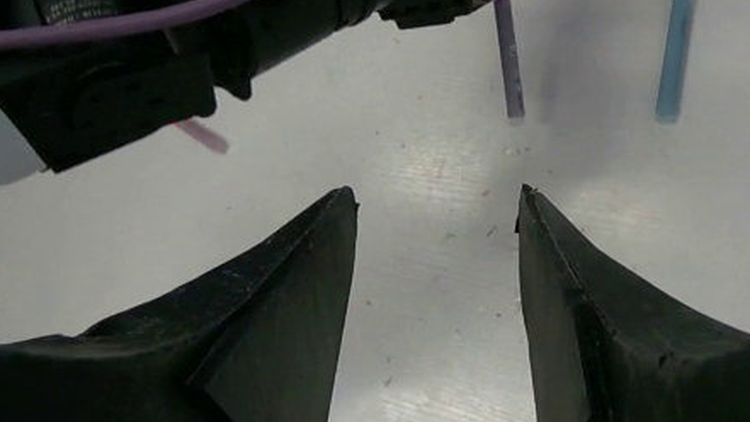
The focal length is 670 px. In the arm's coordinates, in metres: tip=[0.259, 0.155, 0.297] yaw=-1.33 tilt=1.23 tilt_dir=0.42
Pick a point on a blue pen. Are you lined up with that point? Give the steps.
Blue pen: at (669, 106)
Going straight down, the gripper lands at: (673, 291)
Gap right in the picture ≈ 0.008 m
Gap up in the picture ≈ 0.112 m
Picture right, in the arm's axes = (cos(yaw), sin(yaw)) = (cos(-1.33), sin(-1.33)) = (0.238, -0.971)
Picture up, in the arm's axes = (-sin(yaw), cos(yaw)) = (0.971, 0.238)
Move = gap right × picture right + gap up × picture up = 0.008 × (0.238, -0.971) + 0.112 × (0.971, 0.238) = (0.111, 0.019) m
Target = tip + move = (0.259, 0.155) + (0.111, 0.019) = (0.370, 0.174) m
Length of the move = √(0.111² + 0.019²) = 0.113 m
Lined up (within 0.02 m)? 0.113 ≥ 0.02, so no
